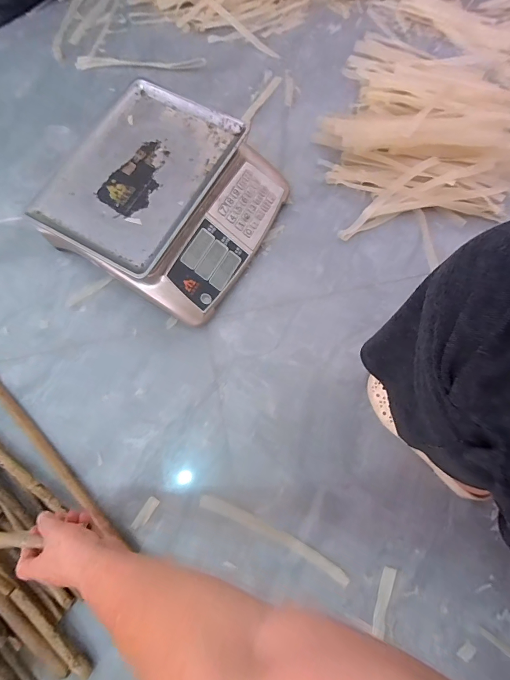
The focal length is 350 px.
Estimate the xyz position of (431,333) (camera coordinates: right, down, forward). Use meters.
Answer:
(0.128, -0.005, 0.250)

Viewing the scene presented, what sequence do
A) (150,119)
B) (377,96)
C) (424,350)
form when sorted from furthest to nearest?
1. (377,96)
2. (150,119)
3. (424,350)

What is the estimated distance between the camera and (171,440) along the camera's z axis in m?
0.577

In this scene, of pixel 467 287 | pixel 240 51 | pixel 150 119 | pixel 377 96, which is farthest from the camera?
pixel 240 51

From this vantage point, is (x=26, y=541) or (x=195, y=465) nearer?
(x=26, y=541)

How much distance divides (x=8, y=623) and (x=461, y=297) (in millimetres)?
677

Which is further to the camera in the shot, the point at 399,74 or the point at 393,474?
the point at 399,74

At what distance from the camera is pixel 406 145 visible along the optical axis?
0.655 metres

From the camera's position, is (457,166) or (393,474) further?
(457,166)

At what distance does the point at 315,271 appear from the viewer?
0.646 meters

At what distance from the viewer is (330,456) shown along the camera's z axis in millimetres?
566

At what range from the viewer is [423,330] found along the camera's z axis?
0.876ft

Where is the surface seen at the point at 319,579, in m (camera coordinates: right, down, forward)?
(0.096, 0.353, 0.514)

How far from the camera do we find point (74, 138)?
2.458 ft

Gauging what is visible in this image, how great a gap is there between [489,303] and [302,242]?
0.491 meters

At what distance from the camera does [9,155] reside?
28.51 inches

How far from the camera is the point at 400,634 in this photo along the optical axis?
49.1 cm

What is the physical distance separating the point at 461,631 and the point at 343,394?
1.209ft

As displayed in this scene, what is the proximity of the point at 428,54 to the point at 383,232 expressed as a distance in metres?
0.494

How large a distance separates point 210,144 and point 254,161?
8.5cm

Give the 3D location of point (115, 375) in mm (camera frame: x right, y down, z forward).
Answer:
(-240, 62, 603)

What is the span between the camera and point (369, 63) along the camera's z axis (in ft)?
2.497

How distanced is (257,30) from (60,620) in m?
1.215
